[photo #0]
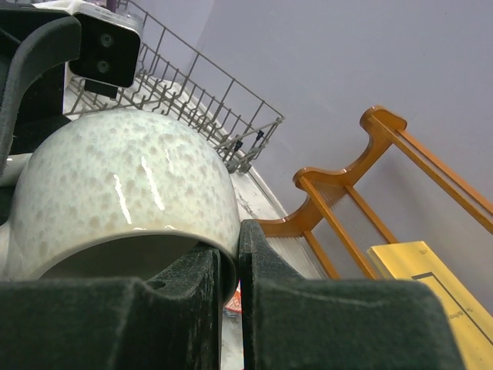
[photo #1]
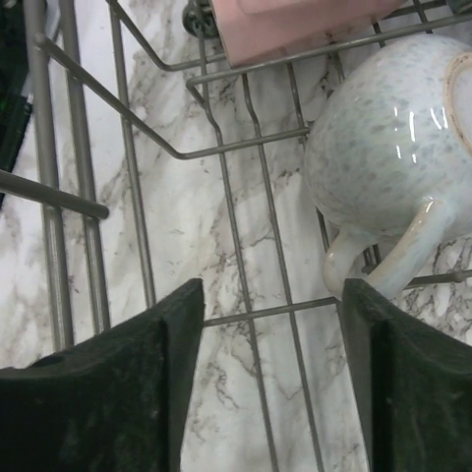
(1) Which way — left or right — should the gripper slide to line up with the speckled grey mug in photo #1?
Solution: right
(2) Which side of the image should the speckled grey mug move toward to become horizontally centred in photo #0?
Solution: right
